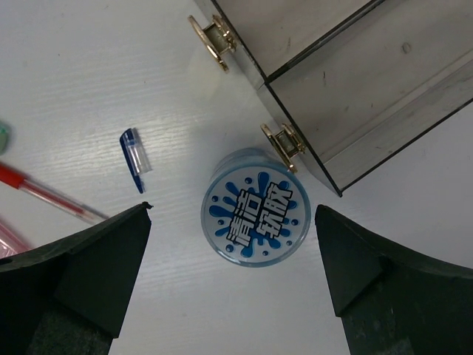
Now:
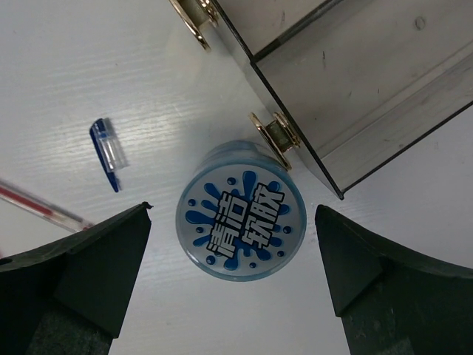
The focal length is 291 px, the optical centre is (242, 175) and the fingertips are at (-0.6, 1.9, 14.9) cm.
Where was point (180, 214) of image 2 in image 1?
[205, 208]
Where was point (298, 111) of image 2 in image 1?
[303, 122]
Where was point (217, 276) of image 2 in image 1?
[235, 263]
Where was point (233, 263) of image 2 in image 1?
[249, 251]
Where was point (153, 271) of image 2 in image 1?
[171, 265]
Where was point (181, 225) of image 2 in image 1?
[205, 218]
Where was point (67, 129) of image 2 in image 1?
[99, 138]
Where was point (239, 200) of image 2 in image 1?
[254, 197]
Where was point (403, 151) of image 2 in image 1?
[391, 156]
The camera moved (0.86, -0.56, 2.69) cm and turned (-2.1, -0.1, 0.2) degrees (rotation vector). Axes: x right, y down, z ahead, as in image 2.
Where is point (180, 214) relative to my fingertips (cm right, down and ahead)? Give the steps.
Match in image 1: (205, 208)
Lens distortion: small
Without the rotation = (205, 208) rotated by (2.1, 0.1, -0.2) degrees = (206, 197)
Shift in x = 206 - 180 = 26 px
Pixels from centre = 206 - 242 = -36 px
Depth = (focal length * move right - pixels from centre * move ahead) / shift = (291 * 0.86 - (-36) * 2.69) / 26 = (250.26 - (-96.84)) / 26 = 347.1 / 26 = 13.4 cm
Right of the camera = (x - centre x) * depth / focal length = (180 - 242) * 13.4 / 291 = -2.9 cm
Down from the camera = (y - centre y) * depth / focal length = (214 - 175) * 13.4 / 291 = 1.8 cm
Offset = (right, down, depth) - fingertips = (-2.9, 1.8, 13.4) - (-0.6, 1.9, 14.9) = (-2.3, -0.1, -1.5) cm
Between the fingers? maybe
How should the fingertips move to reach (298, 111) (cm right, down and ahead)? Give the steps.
Match in image 1: (303, 122)
Lens distortion: small
Without the rotation = (303, 122) rotated by (2.1, 0.1, -0.2) degrees = (304, 111)
Shift in x = 304 - 298 = 6 px, too small to triangulate
Depth by eye ≈ 19.6 cm
Right of the camera = (x - centre x) * depth / focal length = (298 - 242) * 19.6 / 291 = 3.8 cm
Down from the camera = (y - centre y) * depth / focal length = (111 - 175) * 19.6 / 291 = -4.3 cm
Offset = (right, down, depth) - fingertips = (3.8, -4.3, 19.6) - (-0.6, 1.9, 14.9) = (4.4, -6.2, 4.7) cm
Between the fingers? no
